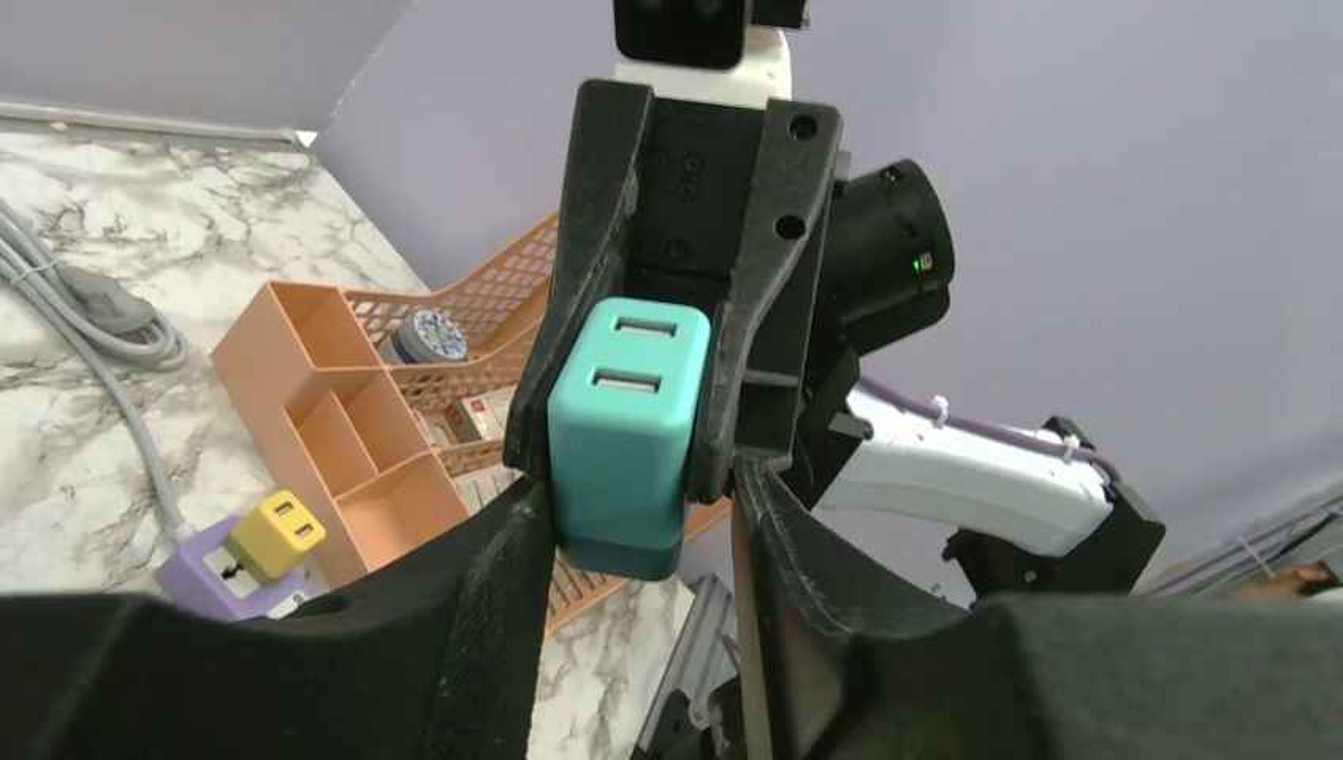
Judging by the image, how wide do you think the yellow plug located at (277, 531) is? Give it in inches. 1.9 in
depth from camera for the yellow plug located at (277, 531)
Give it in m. 0.400 m
